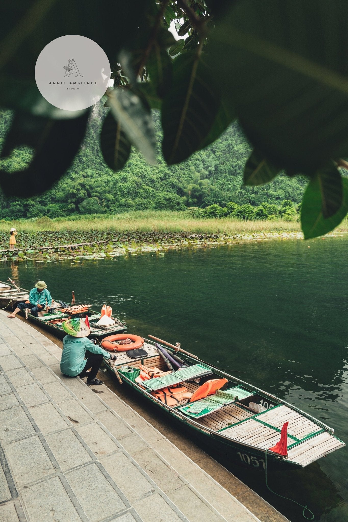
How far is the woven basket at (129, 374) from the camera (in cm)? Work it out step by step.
Endpoints: (118, 369), (134, 381)
Physical span: about 32.2 cm
Span in pixels = sqrt((134 - 118)^2 + (381 - 369)^2) = 20 px
Focal length: about 360 px
Depth = focal length * physical span / span in pixels = 360 * 32.2 / 20 = 579.6 cm
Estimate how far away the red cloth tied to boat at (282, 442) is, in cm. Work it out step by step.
Endpoints: (288, 421), (270, 451)
Physical span: about 39.6 cm
Span in pixels = sqrt((288 - 270)^2 + (451 - 421)^2) = 35 px
Depth = focal length * physical span / span in pixels = 360 * 39.6 / 35 = 407.3 cm
